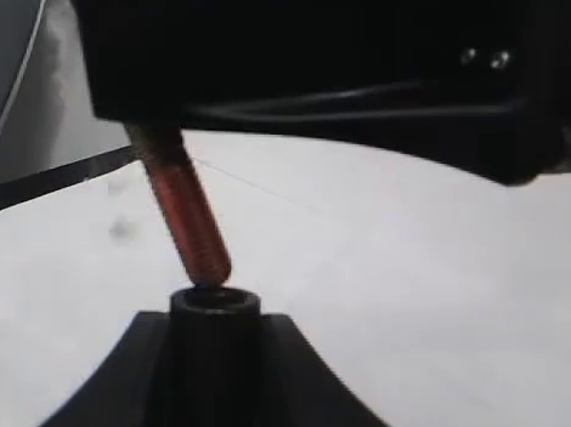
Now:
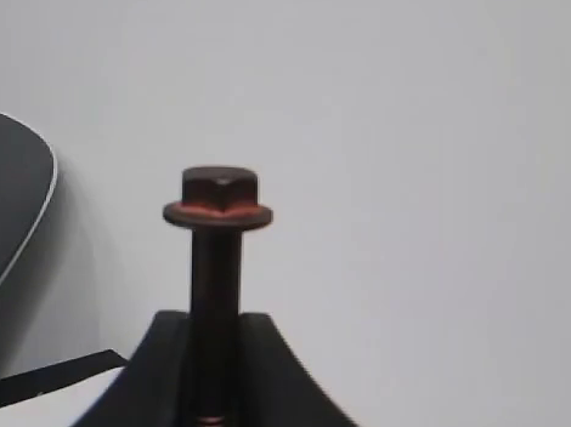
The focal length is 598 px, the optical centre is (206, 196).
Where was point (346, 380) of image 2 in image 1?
hidden
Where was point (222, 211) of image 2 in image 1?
moved
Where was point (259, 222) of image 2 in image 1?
moved
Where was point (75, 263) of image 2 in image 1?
hidden
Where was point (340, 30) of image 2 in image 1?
out of view
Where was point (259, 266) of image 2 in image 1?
hidden
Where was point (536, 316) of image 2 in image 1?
out of view
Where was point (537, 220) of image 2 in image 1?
out of view
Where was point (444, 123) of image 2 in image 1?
out of view
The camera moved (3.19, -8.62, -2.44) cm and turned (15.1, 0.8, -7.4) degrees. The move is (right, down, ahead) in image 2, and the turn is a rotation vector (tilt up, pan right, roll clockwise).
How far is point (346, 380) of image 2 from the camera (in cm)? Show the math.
Match in image 1: hidden, so can't triangulate
Depth ≈ 64.0 cm
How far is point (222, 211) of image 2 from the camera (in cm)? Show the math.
Match in image 1: it moved, so can't triangulate
Depth ≈ 10.4 cm
